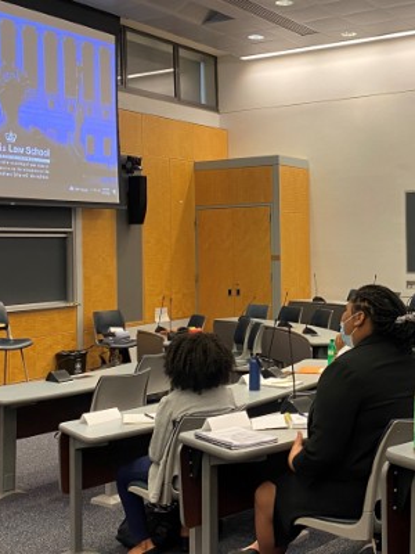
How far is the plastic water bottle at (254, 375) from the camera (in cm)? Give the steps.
Opposite edges: (255, 355), (254, 390)
Physical size ≈ 18.3 cm
Size in pixels = √((255 - 254)² + (390 - 355)²) = 35 px
Focal length ≈ 760 px
Distance = focal length × physical size / size in pixels = 760 × 18.3 / 35 = 397.4 cm
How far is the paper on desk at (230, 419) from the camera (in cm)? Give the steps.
Opposite edges: (203, 424), (251, 421)
Physical size ≈ 18.8 cm
Size in pixels = √((251 - 203)² + (424 - 421)²) = 48 px
Distance = focal length × physical size / size in pixels = 760 × 18.8 / 48 = 297.7 cm
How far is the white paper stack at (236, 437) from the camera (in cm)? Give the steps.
Opposite edges: (200, 440), (273, 435)
Physical size ≈ 27.4 cm
Size in pixels = √((273 - 200)² + (440 - 435)²) = 73 px
Distance = focal length × physical size / size in pixels = 760 × 27.4 / 73 = 285.3 cm
